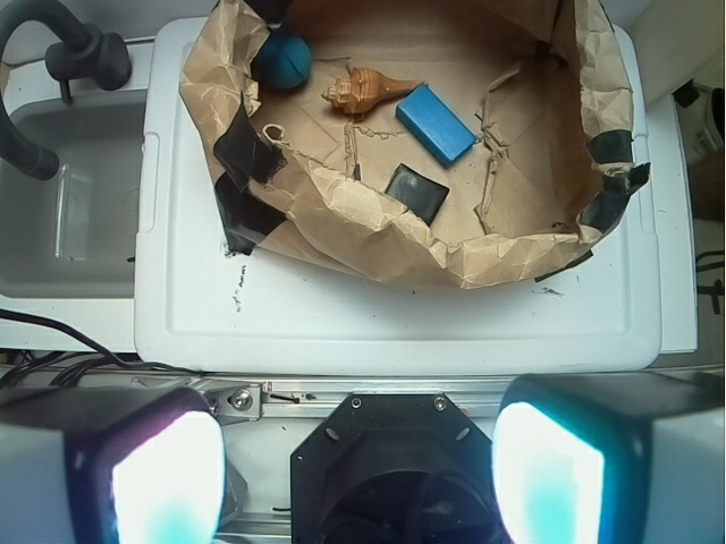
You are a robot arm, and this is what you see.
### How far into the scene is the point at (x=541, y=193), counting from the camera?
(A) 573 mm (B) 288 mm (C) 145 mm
(B)

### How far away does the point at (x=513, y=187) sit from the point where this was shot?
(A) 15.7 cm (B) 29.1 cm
(B)

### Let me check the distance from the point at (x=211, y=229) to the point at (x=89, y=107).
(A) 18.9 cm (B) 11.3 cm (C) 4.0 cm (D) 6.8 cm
(A)

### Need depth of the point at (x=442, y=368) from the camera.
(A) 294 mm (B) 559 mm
(A)

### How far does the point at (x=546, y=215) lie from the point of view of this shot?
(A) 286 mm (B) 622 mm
(A)

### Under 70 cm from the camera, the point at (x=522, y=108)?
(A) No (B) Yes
(B)

